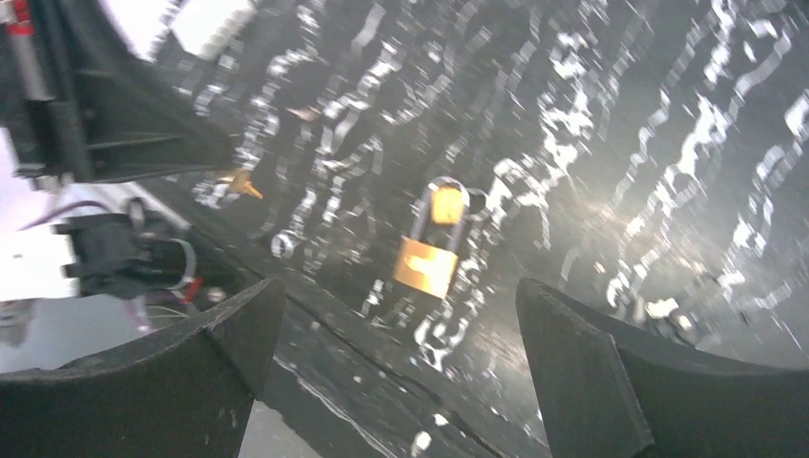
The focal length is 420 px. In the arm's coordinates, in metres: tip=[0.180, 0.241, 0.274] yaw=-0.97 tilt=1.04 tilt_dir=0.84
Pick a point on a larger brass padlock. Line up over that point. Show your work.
Larger brass padlock: pixel (425, 262)
Spot straight below the gripper: (507, 284)
Gap right in the image ≈ -0.075 m
Gap up in the image ≈ 0.022 m
Image right, in the arm's axes = (cos(yaw), sin(yaw)) = (cos(-0.97), sin(-0.97)) = (0.565, -0.825)
Image up, in the arm's axes = (-sin(yaw), cos(yaw)) = (0.825, 0.565)
Move = gap right × image right + gap up × image up = -0.075 × (0.565, -0.825) + 0.022 × (0.825, 0.565) = (-0.024, 0.074) m
Target = tip + move = (0.180, 0.241) + (-0.024, 0.074) = (0.156, 0.315) m
Distance to move = √((-0.024)² + 0.074²) = 0.078 m
Already lined up (within 0.02 m)? 0.078 ≥ 0.02, so no
